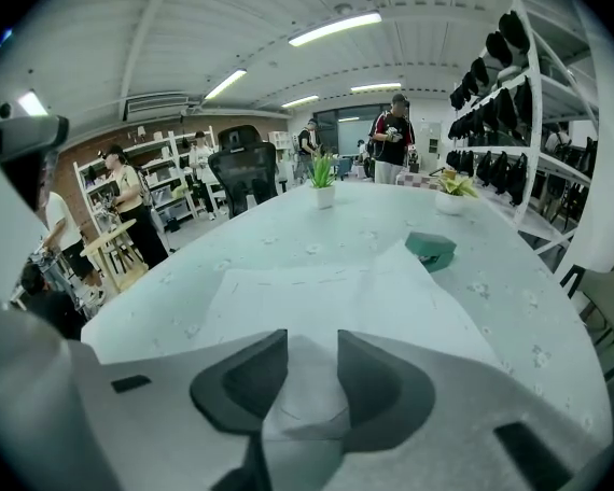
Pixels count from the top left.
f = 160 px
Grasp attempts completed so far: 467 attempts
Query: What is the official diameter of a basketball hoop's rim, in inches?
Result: 18 inches.
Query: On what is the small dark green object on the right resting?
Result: The small dark green object is resting on the table with the pale floral covering.
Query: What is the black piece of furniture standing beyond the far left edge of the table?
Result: It is an office chair with a high back.
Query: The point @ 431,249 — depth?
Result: Somewhere near 13.5 cm.
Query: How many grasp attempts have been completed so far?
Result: A total of 467 grasp attempts have been completed so far.
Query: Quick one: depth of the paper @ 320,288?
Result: About 15.4 cm.
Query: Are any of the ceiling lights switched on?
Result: Yes, several of the ceiling lights are switched on.
